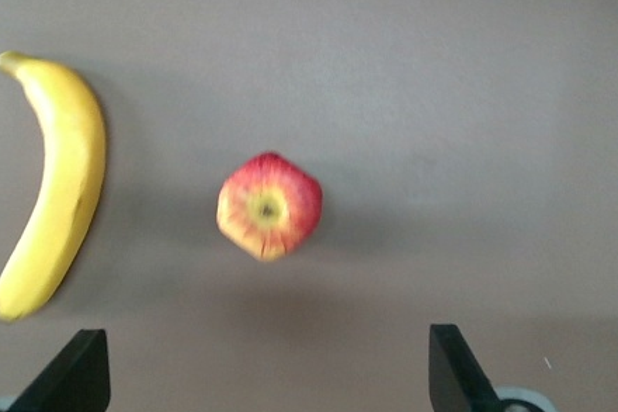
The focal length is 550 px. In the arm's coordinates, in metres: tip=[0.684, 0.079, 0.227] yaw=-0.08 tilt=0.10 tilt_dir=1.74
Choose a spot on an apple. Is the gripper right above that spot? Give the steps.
Apple: pixel (268, 200)
Where the gripper would land: (297, 233)
Offset right in the picture ≈ -0.018 m
Offset up in the picture ≈ 0.021 m
Picture right, in the arm's axes = (cos(yaw), sin(yaw)) = (cos(-0.08), sin(-0.08)) = (0.997, -0.080)
Picture up, in the arm's axes = (-sin(yaw), cos(yaw)) = (0.080, 0.997)
Move = offset right × picture right + offset up × picture up = -0.018 × (0.997, -0.080) + 0.021 × (0.080, 0.997) = (-0.016, 0.022) m
New position = tip + move = (0.684, 0.079) + (-0.016, 0.022) = (0.668, 0.101) m
Length of the move = √((-0.016)² + 0.022²) = 0.027 m
Lined up (within 0.02 m)? 0.027 ≥ 0.02, so no
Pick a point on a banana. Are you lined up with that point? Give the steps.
Banana: pixel (59, 97)
Where the gripper would land: (297, 233)
Offset right in the picture ≈ -0.166 m
Offset up in the picture ≈ 0.091 m
Picture right, in the arm's axes = (cos(yaw), sin(yaw)) = (cos(-0.08), sin(-0.08)) = (0.997, -0.080)
Picture up, in the arm's axes = (-sin(yaw), cos(yaw)) = (0.080, 0.997)
Move = offset right × picture right + offset up × picture up = -0.166 × (0.997, -0.080) + 0.091 × (0.080, 0.997) = (-0.158, 0.104) m
New position = tip + move = (0.684, 0.079) + (-0.158, 0.104) = (0.526, 0.183) m
Length of the move = √((-0.158)² + 0.104²) = 0.189 m
Lined up (within 0.02 m)? 0.189 ≥ 0.02, so no
